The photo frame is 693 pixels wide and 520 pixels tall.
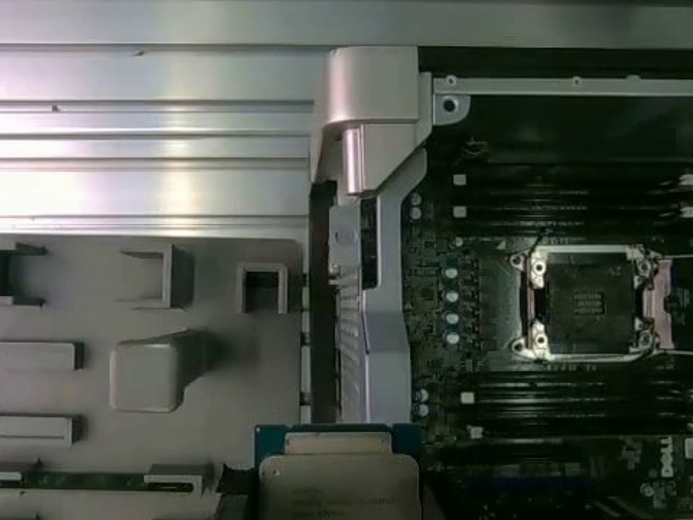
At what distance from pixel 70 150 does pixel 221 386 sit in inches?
7.47

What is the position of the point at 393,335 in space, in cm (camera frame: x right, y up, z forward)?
(1.8, -3.0, 22.4)

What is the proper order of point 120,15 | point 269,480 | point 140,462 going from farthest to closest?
point 120,15
point 140,462
point 269,480

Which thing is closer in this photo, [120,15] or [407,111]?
[407,111]

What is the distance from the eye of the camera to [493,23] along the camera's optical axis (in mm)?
415

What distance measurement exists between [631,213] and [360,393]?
253 mm

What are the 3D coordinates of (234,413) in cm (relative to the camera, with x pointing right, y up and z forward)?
(-7.3, -10.1, 36.8)

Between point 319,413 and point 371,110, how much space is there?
8.36 inches

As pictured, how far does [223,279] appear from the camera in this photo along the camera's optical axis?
14.73 inches

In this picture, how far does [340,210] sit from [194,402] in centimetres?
19.8

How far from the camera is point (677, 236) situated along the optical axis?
392 millimetres

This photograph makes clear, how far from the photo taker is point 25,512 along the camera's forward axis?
0.350 m

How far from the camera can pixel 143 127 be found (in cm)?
38.3

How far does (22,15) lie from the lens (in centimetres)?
38.0

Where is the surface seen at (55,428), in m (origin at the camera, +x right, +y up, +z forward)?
(-0.184, -0.106, 0.345)

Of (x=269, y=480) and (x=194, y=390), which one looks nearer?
(x=269, y=480)

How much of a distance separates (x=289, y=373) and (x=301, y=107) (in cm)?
18.0

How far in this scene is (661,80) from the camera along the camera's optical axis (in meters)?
0.238

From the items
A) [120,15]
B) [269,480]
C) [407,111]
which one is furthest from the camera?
[120,15]

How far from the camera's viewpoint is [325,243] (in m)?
0.368

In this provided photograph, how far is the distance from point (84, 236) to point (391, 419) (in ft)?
0.837

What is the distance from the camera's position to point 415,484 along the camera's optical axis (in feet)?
0.495

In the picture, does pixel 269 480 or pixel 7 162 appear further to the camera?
pixel 7 162
